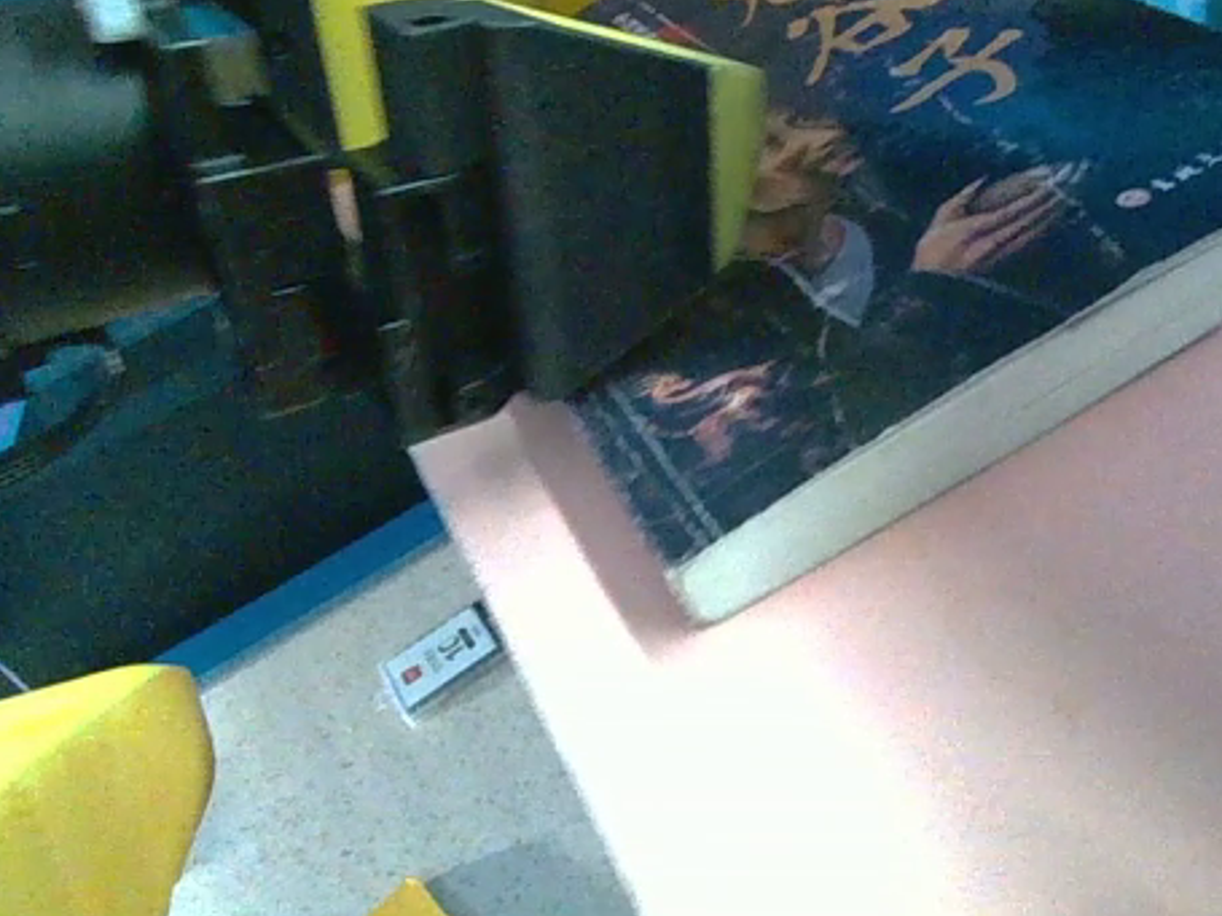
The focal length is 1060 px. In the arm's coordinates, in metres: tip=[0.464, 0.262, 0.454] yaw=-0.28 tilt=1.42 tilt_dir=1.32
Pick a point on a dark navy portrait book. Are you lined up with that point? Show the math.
Dark navy portrait book: at (1003, 210)
Where the gripper would land, going straight down: (802, 912)
Gap right in the image ≈ 0.046 m
Gap up in the image ≈ 0.102 m
Image right, in the arm's axes = (cos(yaw), sin(yaw)) = (cos(-0.28), sin(-0.28)) = (0.961, -0.276)
Image up, in the arm's axes = (-sin(yaw), cos(yaw)) = (0.276, 0.961)
Move = gap right · image right + gap up · image up = 0.046 · (0.961, -0.276) + 0.102 · (0.276, 0.961) = (0.072, 0.085) m
Target = tip + move = (0.464, 0.262) + (0.072, 0.085) = (0.536, 0.347) m
Length of the move = √(0.072² + 0.085²) = 0.111 m
Lined up (within 0.02 m)? 0.111 ≥ 0.02, so no
